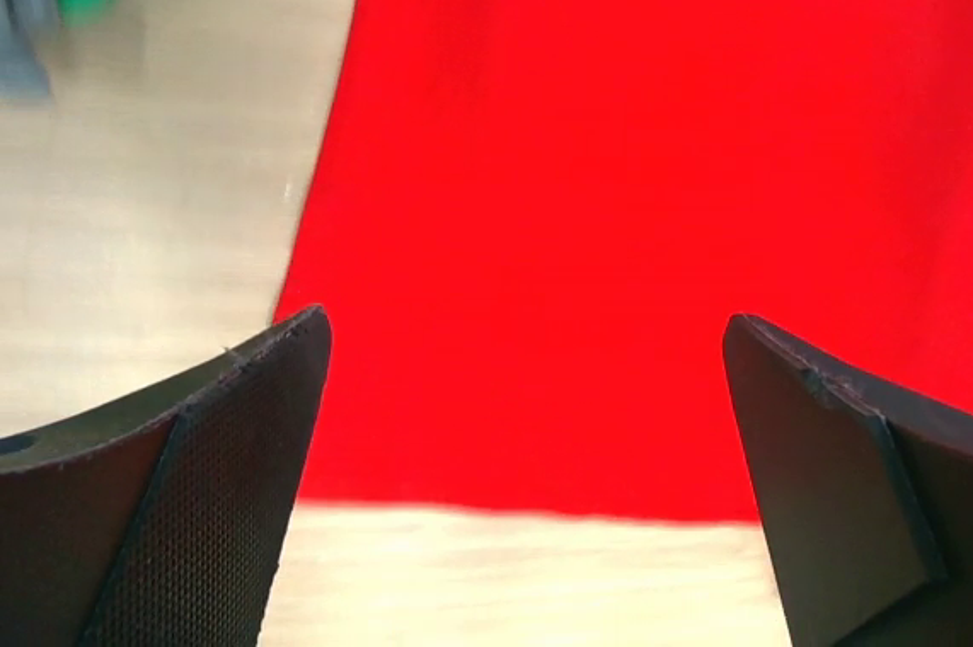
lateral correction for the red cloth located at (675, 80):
right
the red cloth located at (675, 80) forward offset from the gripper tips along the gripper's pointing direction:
23.8 cm
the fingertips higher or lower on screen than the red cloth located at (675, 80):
lower
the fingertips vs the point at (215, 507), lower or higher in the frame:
higher
